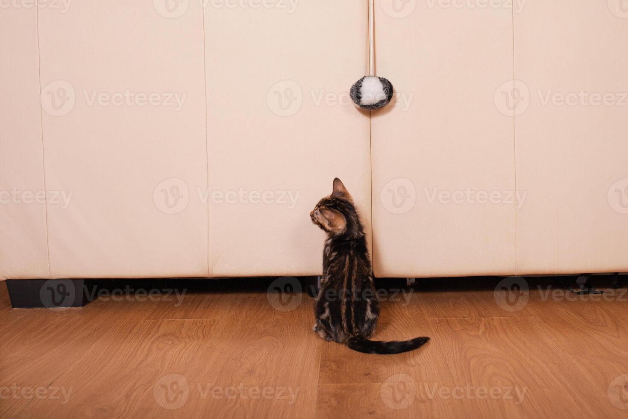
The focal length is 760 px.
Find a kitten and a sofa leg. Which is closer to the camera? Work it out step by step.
Kitten: at (348, 279), depth ~ 91.0 cm
Sofa leg: at (46, 293), depth ~ 106.2 cm
Compare the depths: 91.0 < 106.2
Answer: kitten
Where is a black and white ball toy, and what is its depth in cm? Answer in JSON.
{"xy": [371, 92], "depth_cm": 97.2}
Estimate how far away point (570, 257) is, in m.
1.031
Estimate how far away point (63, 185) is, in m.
1.023
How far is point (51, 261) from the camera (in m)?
1.033
